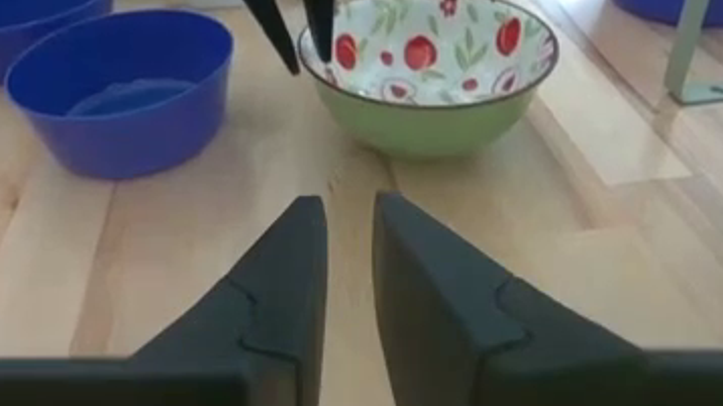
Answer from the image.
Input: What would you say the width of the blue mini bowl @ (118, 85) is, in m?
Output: 0.095 metres
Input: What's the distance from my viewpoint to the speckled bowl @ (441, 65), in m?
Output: 0.362 metres
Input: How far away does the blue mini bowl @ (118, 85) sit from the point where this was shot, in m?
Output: 0.401 metres
